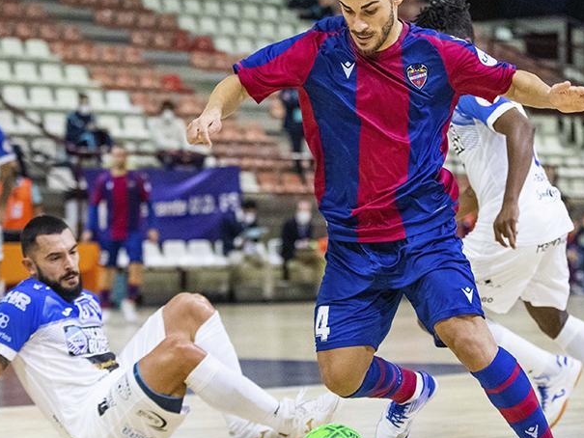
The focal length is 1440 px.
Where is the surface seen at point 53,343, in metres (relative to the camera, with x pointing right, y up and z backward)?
(-0.93, -0.49, -5.66)

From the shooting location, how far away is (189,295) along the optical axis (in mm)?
5736

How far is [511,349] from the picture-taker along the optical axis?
21.1 ft

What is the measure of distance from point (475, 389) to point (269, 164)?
47.8 feet

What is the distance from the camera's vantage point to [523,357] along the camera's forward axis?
6437mm

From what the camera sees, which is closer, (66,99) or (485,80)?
(485,80)

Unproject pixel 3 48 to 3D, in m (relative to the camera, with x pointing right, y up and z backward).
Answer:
(-4.44, 2.62, -22.28)

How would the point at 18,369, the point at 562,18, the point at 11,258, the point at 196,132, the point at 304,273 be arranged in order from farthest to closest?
the point at 562,18 > the point at 304,273 > the point at 11,258 > the point at 18,369 > the point at 196,132

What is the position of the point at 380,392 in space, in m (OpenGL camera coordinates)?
(0.32, -0.63, -5.23)

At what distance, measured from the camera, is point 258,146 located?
914 inches

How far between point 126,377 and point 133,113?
56.4ft

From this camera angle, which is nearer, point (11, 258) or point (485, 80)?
point (485, 80)

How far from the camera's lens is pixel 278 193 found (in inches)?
855

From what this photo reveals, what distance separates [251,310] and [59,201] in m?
3.25

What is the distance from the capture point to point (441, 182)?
191 inches

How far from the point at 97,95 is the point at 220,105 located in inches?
713

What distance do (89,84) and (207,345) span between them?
17347 mm

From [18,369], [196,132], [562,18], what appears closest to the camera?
[196,132]

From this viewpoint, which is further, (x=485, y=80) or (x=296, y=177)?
(x=296, y=177)

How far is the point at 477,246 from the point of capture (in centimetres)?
632

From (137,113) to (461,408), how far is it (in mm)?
15574

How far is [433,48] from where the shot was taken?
4781 millimetres

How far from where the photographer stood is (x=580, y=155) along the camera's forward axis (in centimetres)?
2851
